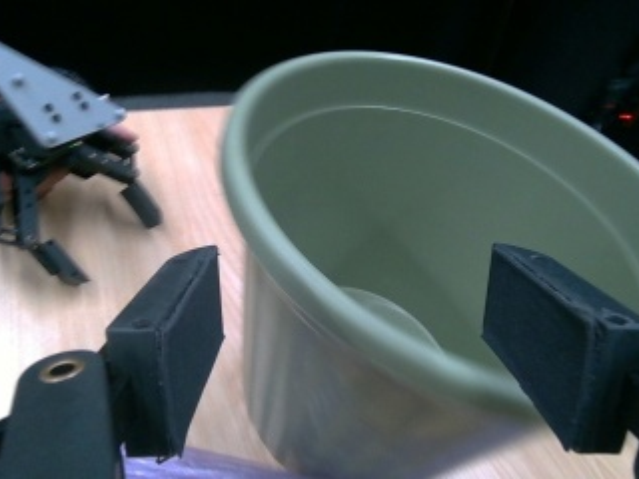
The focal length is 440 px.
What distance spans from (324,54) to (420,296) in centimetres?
20.0

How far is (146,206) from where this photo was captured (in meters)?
0.36

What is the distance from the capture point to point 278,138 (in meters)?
0.23

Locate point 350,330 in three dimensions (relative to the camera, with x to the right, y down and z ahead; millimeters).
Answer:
(9, 25, 121)

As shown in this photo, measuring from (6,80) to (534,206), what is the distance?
326mm

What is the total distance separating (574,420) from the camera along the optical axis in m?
0.07

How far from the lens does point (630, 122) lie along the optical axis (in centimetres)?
181.6

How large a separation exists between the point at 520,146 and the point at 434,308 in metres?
0.14

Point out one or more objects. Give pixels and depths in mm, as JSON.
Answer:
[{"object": "bucket", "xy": [452, 260], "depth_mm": 321}]

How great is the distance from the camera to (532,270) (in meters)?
0.09

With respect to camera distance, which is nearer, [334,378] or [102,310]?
[334,378]

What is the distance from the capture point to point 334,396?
0.17 metres

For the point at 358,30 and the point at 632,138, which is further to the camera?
the point at 632,138

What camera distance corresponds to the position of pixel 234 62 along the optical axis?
1.40m

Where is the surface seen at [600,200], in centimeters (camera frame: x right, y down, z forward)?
(15.6, -2.2, 24.2)

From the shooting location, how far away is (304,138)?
0.25m

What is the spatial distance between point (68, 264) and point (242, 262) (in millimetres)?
132
